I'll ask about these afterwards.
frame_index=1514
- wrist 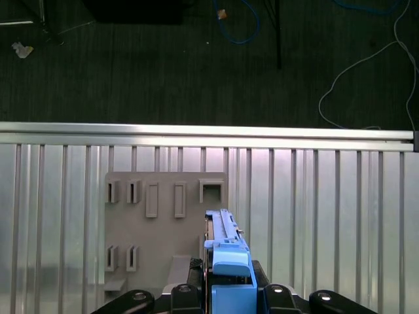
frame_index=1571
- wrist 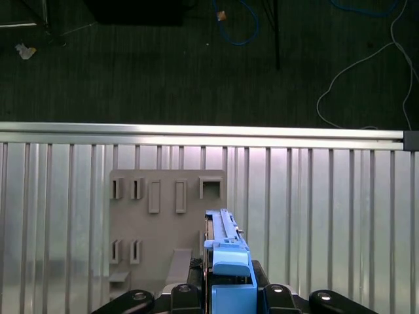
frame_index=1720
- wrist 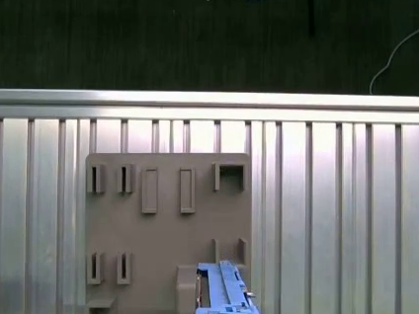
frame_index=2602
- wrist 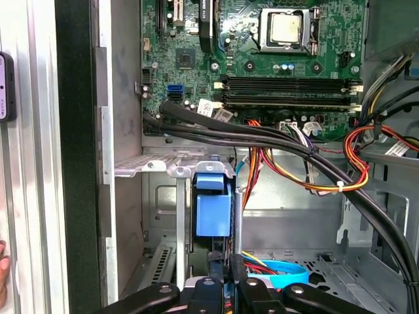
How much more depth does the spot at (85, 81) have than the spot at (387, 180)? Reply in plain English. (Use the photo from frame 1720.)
Looks like 82.7 cm.
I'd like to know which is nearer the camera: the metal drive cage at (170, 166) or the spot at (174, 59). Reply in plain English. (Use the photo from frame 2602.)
The metal drive cage at (170, 166), I think.
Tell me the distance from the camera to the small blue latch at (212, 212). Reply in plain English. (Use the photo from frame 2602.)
I'd estimate 16.1 cm.
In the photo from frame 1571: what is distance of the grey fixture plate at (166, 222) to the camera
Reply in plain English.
Its depth is about 45.6 cm.
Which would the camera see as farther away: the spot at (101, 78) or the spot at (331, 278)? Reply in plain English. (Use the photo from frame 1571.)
Probably the spot at (101, 78).
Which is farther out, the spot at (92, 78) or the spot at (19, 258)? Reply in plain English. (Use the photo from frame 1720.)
I'd go with the spot at (92, 78).
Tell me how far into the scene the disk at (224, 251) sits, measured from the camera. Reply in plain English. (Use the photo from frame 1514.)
Maybe 12.4 cm.
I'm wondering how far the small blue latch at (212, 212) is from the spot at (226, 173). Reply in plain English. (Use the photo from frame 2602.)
Approximately 2.6 cm.
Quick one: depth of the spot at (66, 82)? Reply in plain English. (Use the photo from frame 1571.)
The camera is 128.3 cm from the spot at (66, 82).
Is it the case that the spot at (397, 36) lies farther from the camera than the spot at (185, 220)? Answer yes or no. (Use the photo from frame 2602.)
Yes.
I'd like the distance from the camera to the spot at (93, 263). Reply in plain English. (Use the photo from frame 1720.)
The spot at (93, 263) sits about 46.3 cm away.
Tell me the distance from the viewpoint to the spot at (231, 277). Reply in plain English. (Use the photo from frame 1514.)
Around 11.9 cm.
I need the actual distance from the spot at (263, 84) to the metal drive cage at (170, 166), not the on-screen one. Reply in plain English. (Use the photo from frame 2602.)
roughly 17.4 cm
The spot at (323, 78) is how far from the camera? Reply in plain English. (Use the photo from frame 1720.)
Depth: 138.6 cm.
